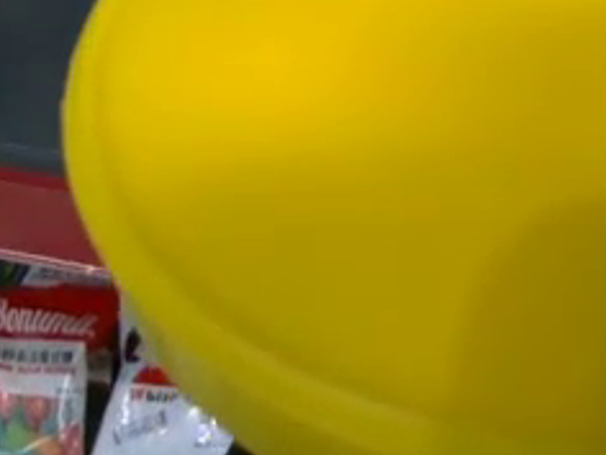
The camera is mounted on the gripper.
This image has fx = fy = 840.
Depth of the spot at (37, 284) minus depth of the spot at (32, 217)? Answer: About 45.9 centimeters.
Estimate how far from the lens the spot at (14, 309) is. Answer: About 80.0 centimeters.
I'd like to know the distance between the spot at (37, 284) and the spot at (14, 309). Answer: About 3.6 centimeters.
For this image, determine the depth of the spot at (6, 281). Answer: About 84.4 centimeters.
Along the viewing direction, how far away is the spot at (98, 435)? Answer: About 74.4 centimeters.
Range to the spot at (83, 412)? Answer: About 74.7 centimeters.
